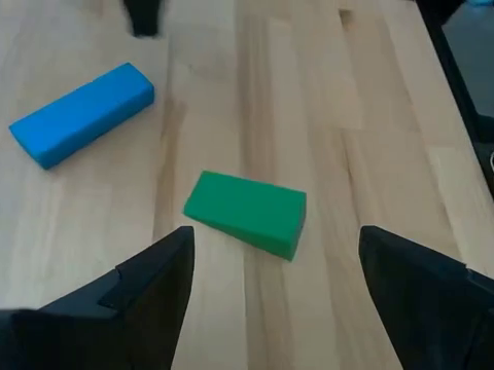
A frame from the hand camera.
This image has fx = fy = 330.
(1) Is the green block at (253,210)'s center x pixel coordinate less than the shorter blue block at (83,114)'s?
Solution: no
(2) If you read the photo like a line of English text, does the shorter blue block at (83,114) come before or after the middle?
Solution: before
